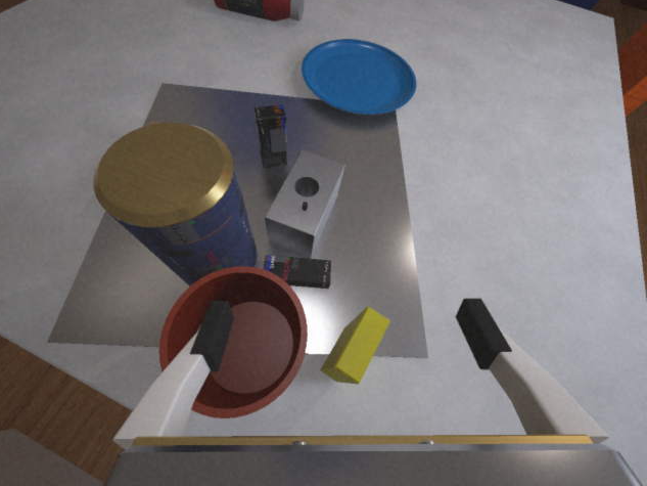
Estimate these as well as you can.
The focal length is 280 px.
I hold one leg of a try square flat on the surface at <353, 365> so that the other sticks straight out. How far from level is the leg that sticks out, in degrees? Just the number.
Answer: 90
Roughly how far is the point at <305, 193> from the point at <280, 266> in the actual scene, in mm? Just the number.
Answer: 72
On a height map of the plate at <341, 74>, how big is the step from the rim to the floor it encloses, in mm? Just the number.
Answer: 9
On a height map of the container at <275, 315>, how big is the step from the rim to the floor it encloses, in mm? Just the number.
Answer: 59
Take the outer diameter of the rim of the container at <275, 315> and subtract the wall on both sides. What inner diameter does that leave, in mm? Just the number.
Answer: 75
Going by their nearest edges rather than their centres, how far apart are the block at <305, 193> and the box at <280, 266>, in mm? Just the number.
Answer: 4
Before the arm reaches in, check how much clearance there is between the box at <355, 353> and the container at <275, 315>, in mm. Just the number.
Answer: 16
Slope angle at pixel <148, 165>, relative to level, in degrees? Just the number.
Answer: 0
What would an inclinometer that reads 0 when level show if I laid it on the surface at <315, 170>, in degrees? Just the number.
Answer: 0
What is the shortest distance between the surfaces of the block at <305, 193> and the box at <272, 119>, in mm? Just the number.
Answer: 27
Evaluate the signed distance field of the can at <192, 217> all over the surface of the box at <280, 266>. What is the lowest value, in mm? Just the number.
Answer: 8
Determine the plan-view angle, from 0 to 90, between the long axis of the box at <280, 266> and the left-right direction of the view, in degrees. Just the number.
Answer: 3
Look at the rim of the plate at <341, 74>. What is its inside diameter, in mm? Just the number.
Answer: 145
